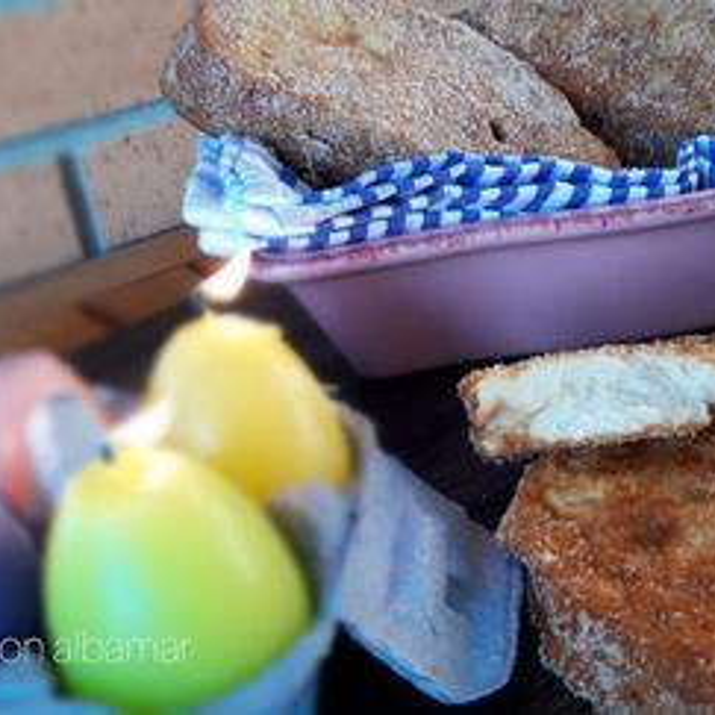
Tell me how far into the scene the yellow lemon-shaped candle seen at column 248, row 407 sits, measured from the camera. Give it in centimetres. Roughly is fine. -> Roughly 36 centimetres from the viewpoint.
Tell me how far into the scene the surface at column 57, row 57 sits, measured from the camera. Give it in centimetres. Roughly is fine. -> Roughly 32 centimetres from the viewpoint.
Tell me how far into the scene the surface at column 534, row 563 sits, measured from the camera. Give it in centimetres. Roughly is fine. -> Roughly 45 centimetres from the viewpoint.
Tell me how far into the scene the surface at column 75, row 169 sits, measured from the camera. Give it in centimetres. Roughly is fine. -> Roughly 32 centimetres from the viewpoint.
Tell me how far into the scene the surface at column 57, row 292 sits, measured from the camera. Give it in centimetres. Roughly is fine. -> Roughly 33 centimetres from the viewpoint.
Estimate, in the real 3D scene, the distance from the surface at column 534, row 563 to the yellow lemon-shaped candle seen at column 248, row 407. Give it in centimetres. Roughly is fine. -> My estimate is 12 centimetres.
